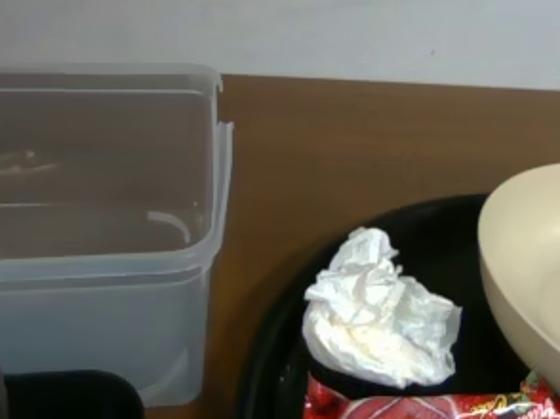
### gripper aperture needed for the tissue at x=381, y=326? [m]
Just about 0.076 metres.

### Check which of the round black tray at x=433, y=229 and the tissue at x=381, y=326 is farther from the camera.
The round black tray is further away.

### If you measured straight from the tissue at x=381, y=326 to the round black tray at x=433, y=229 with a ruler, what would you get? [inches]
The distance is about 5.0 inches.

